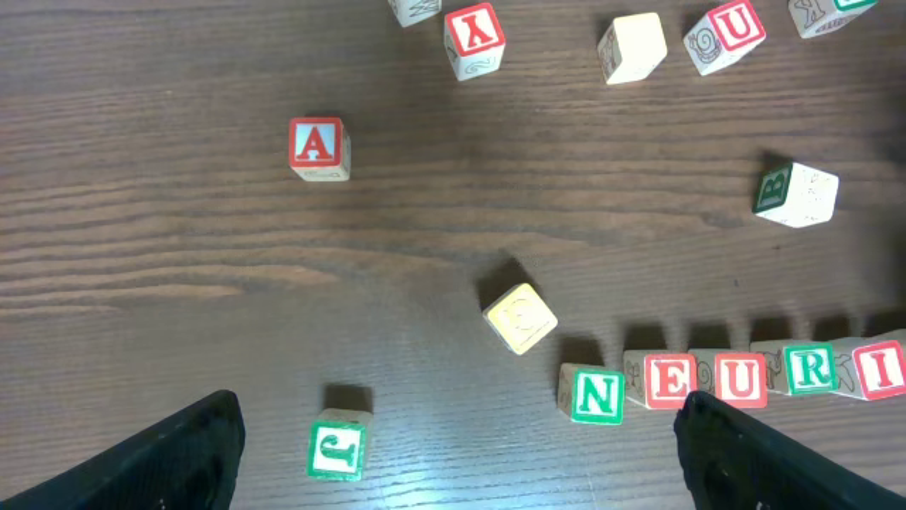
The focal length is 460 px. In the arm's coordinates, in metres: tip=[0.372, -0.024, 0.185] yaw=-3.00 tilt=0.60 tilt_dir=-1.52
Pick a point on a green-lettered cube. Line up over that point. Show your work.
Green-lettered cube: pixel (341, 434)
Going straight down, the gripper lands at: (435, 354)
Error right in the picture: about -0.050 m
Error up in the picture: about -0.041 m
Picture right, in the arm's axes = (cos(yaw), sin(yaw)) = (cos(-3.00), sin(-3.00)) = (-0.990, -0.141)
Picture up, in the arm's axes = (-sin(yaw), cos(yaw)) = (0.141, -0.990)
Move = error right * picture right + error up * picture up = -0.050 * (-0.990, -0.141) + (-0.041) * (0.141, -0.990) = (0.044, 0.048) m
Target = tip + move = (0.372, -0.024) + (0.044, 0.048) = (0.416, 0.024) m
Length of the move = sqrt(0.044^2 + 0.048^2) = 0.065 m
Lined up before moving (within 0.02 m)? 0.065 >= 0.02, so no
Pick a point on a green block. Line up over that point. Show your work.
Green block: pixel (810, 363)
Going straight down, the gripper lands at: (435, 354)
Error right in the picture: about 0.213 m
Error up in the picture: about -0.001 m
Picture right, in the arm's axes = (cos(yaw), sin(yaw)) = (cos(-3.00), sin(-3.00)) = (-0.990, -0.141)
Picture up, in the arm's axes = (-sin(yaw), cos(yaw)) = (0.141, -0.990)
Move = error right * picture right + error up * picture up = 0.213 * (-0.990, -0.141) + (-0.001) * (0.141, -0.990) = (-0.211, -0.029) m
Target = tip + move = (0.372, -0.024) + (-0.211, -0.029) = (0.161, -0.053) m
Length of the move = sqrt((-0.211)^2 + (-0.029)^2) = 0.213 m
Lined up before moving (within 0.02 m)? 0.213 >= 0.02, so no
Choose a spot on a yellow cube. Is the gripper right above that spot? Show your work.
Yellow cube: pixel (520, 318)
Going straight down, the gripper lands at: (435, 354)
Error right in the picture: about 0.047 m
Error up in the picture: about 0.023 m
Picture right, in the arm's axes = (cos(yaw), sin(yaw)) = (cos(-3.00), sin(-3.00)) = (-0.990, -0.141)
Picture up, in the arm's axes = (-sin(yaw), cos(yaw)) = (0.141, -0.990)
Move = error right * picture right + error up * picture up = 0.047 * (-0.990, -0.141) + 0.023 * (0.141, -0.990) = (-0.043, -0.029) m
Target = tip + move = (0.372, -0.024) + (-0.043, -0.029) = (0.329, -0.053) m
Length of the move = sqrt((-0.043)^2 + (-0.029)^2) = 0.052 m
Lined up (within 0.02 m)? 0.052 >= 0.02, so no
